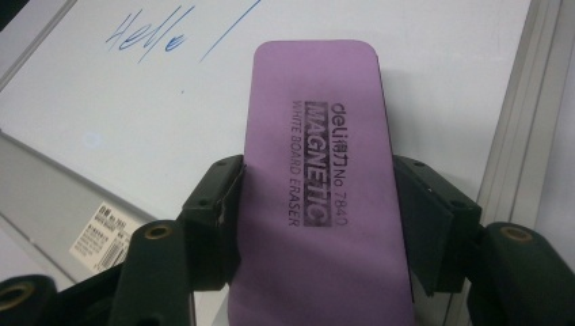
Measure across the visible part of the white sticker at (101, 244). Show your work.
True span ~ 3.3 cm
Edges: (87, 266), (124, 213)
Span in the image = sqrt((124 - 87)**2 + (266 - 213)**2) = 65 px
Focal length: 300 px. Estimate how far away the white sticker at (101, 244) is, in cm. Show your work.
Depth = focal length * true span / span in the image = 300 * 3.3 / 65 = 15.2 cm
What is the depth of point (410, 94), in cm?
13.9
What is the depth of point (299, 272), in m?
0.079
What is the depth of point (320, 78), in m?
0.100
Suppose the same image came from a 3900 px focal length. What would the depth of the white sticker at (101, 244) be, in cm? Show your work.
Depth = focal length * true span / span in the image = 3900 * 3.3 / 65 = 198.0 cm
